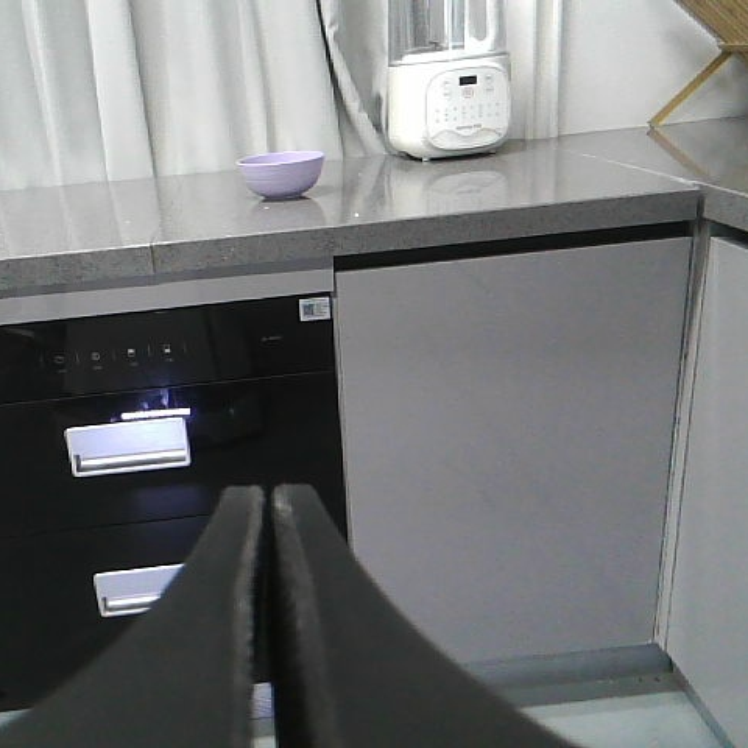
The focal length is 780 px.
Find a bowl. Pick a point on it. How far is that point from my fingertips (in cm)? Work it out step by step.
Where the fingertips would meet: at (271, 544), depth ≈ 12.0 cm
Bowl: at (279, 175), depth ≈ 113.8 cm
Ahead = object depth - fingertip depth = 113.8 - 12.0 = 101.8 cm
Right of the fingertips ≈ 1.2 cm
Down from the fingertips ≈ -28.4 cm
Straight-line distance = √(ahead² + right² + down²) = √(101.8² + 1.2² + (-28.4)²) = 105.7 cm
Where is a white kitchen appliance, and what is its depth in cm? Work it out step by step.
Location: (449, 61)
Opposite edges: (388, 80), (508, 80)
Span in the image = 508 - 388 = 120 px
True span ≈ 21.2 cm
Depth = focal length · true span / span in the image = 780 · 21.2 / 120 = 137.8 cm
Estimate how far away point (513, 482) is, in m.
1.128
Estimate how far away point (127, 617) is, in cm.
119.5
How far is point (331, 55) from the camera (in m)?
1.519
